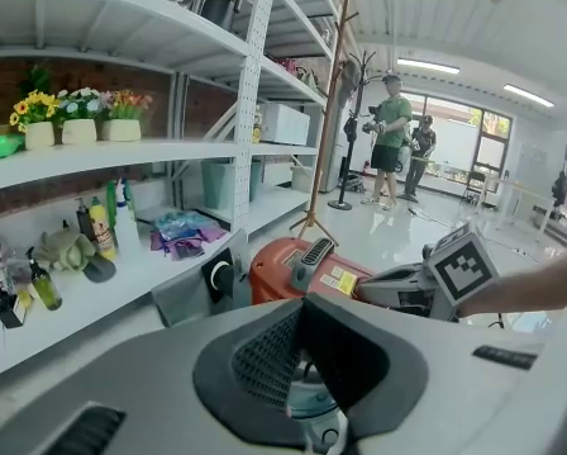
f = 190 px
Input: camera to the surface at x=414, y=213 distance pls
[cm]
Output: 218.8 centimeters
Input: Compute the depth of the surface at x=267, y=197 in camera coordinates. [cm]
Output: 156.4 centimeters
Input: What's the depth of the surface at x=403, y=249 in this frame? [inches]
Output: 52.3 inches
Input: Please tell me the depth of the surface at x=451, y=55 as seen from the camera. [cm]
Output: 167.7 centimeters
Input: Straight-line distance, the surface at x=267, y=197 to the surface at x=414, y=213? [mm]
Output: 1972 millimeters
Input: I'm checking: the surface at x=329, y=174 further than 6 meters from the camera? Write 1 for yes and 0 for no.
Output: 0
